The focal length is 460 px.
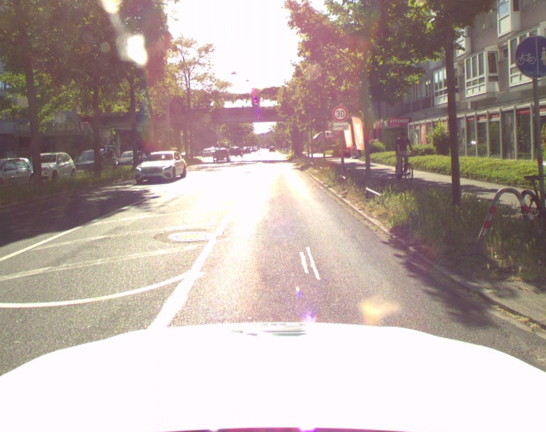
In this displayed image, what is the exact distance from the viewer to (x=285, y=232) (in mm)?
8600

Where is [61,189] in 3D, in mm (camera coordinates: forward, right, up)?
(18044, -8350, 1051)

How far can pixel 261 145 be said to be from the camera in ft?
256

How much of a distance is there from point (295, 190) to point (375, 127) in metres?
28.8

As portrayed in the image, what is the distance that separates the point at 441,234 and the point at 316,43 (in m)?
8.25

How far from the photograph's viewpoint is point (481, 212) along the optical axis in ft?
24.9

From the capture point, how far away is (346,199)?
13.3 m

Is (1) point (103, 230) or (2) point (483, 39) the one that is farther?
(2) point (483, 39)

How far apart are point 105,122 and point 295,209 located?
48358 millimetres

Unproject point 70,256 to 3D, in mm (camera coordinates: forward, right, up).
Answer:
(6769, -2934, -551)

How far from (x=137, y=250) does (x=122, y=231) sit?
187 cm

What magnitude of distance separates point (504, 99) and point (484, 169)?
11.4m

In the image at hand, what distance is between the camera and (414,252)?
708cm

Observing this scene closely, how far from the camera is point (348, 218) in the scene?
10.4 metres

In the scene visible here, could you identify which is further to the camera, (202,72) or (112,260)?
(202,72)

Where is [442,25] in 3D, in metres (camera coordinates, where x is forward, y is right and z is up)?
(7.40, 2.83, 3.12)

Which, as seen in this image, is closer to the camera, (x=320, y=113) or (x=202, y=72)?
(x=320, y=113)

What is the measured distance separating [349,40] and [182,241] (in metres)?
7.36

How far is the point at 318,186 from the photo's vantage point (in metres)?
18.5

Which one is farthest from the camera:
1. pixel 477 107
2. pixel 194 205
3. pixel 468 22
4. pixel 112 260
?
pixel 477 107

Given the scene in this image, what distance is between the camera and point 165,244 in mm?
7523

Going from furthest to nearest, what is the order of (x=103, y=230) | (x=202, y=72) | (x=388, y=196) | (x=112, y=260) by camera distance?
(x=202, y=72)
(x=388, y=196)
(x=103, y=230)
(x=112, y=260)

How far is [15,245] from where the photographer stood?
26.4 ft
